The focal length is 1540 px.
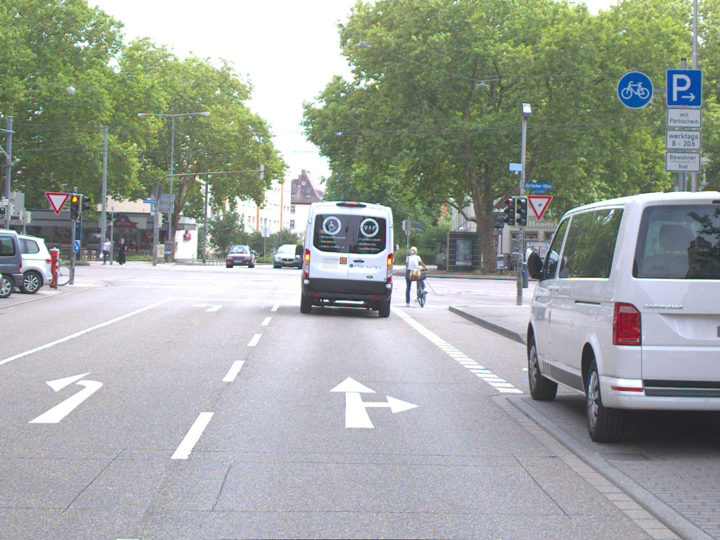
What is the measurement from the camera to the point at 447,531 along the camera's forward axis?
27.6ft

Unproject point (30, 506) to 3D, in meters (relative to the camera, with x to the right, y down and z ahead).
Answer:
(-1.92, 1.37, 8.98)

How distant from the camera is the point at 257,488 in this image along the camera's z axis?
32.0ft

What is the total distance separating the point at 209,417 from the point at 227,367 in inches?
216

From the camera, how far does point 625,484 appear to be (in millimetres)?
10256

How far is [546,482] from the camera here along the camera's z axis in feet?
33.5

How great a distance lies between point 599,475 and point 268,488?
2333 mm

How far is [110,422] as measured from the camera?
13.1 m

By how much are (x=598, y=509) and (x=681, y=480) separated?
4.94 ft

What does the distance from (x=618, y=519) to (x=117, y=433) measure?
4932mm

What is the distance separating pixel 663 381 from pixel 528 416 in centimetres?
315

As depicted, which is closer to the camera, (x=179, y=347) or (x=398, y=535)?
(x=398, y=535)

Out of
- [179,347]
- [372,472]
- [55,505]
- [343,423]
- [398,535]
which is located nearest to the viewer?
[398,535]

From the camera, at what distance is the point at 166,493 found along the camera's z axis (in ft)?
31.3

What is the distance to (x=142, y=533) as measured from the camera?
8313mm

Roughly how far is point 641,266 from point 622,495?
222 cm

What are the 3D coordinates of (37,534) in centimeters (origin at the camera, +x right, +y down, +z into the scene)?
(-170, 138, 810)

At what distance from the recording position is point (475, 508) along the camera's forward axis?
9176 millimetres

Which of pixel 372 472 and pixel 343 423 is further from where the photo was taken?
pixel 343 423

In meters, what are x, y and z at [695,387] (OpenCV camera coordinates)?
(2.45, 0.85, 11.32)

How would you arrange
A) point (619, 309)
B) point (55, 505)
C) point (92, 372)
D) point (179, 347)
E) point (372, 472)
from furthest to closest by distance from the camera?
point (179, 347)
point (92, 372)
point (619, 309)
point (372, 472)
point (55, 505)

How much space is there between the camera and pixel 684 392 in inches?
446
